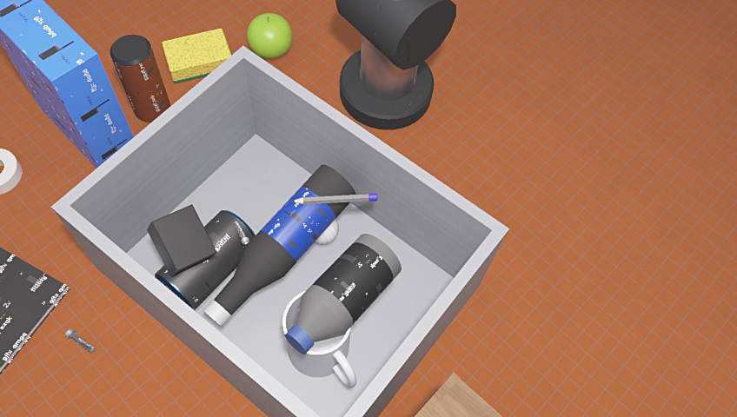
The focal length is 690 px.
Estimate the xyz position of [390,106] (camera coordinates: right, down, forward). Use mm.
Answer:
(32, -148, 998)

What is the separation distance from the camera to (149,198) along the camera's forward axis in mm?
869

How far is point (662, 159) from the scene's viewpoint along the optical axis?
3.354 feet

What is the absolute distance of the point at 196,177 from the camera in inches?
36.87

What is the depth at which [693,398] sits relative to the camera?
0.855 metres

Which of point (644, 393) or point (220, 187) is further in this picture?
point (220, 187)

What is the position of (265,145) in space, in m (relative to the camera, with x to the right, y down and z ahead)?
(-0.149, -0.091, 0.993)

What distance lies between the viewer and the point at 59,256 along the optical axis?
89.9 centimetres

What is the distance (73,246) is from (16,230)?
0.264 ft

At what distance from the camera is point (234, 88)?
879 mm

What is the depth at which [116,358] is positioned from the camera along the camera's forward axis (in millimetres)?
840

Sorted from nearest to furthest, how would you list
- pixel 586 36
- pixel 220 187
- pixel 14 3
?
pixel 14 3, pixel 220 187, pixel 586 36

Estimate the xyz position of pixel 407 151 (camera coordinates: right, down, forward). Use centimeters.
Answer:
(5.6, -8.3, 100.5)

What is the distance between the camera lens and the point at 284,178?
0.969 m

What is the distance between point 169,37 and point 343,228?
17.00 inches

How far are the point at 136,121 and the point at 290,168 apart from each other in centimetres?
24.0

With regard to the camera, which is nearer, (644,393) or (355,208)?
(644,393)

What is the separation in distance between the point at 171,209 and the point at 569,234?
0.547 m

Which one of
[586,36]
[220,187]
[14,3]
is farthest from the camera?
[586,36]

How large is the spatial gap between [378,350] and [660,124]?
566 mm

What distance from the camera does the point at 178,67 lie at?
1.015m

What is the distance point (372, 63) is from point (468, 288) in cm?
34.9
